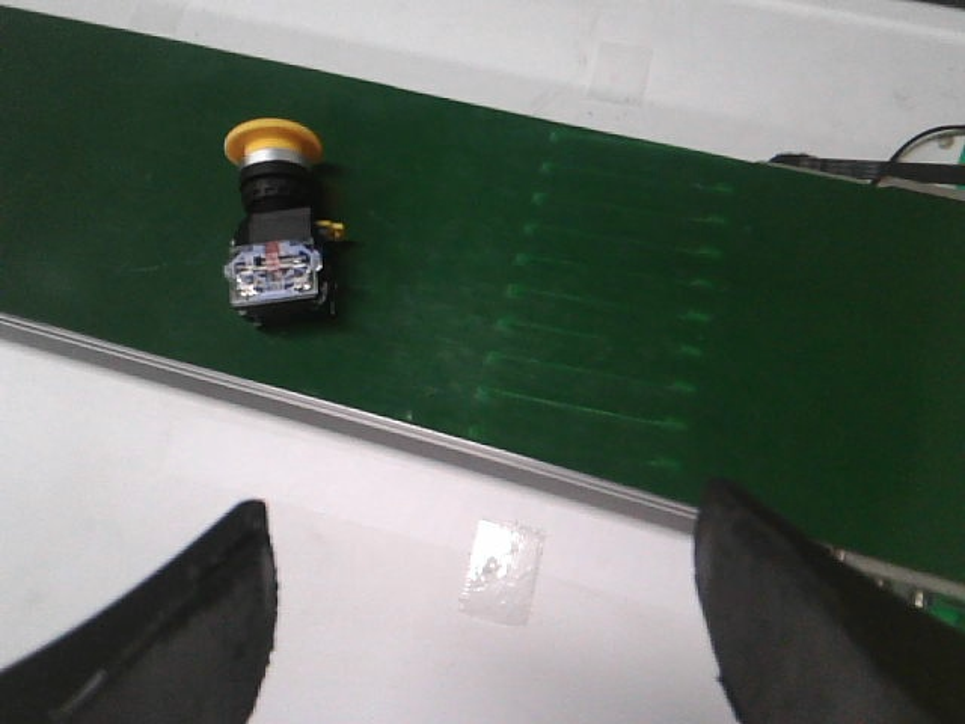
The button at (273,228) — left of the gripper or not?
Answer: Yep
how far forward along the gripper's pointing direction is the button at (273,228) relative to the finger tips
(in centimetres) Number only.
Answer: 19.6
